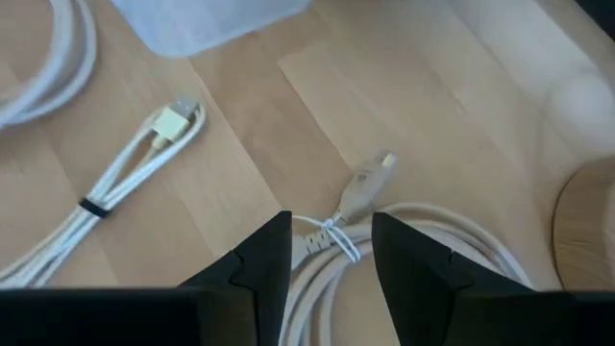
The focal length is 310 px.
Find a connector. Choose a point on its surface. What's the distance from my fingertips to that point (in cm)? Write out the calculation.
Where the fingertips would meet: at (337, 225), depth ≈ 10.9 cm
Connector: at (366, 185), depth ≈ 18.8 cm
Forward = object depth - fingertip depth = 18.8 - 10.9 = 7.9 cm
Right of the fingertips ≈ 2.5 cm
Down from the fingertips ≈ -1.0 cm
Distance = sqrt(forward^2 + right^2 + down^2) = sqrt(7.9^2 + 2.5^2 + (-1.0)^2) = 8.3 cm
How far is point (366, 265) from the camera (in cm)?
17.7
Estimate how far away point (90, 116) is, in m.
0.183
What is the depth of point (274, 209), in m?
0.180
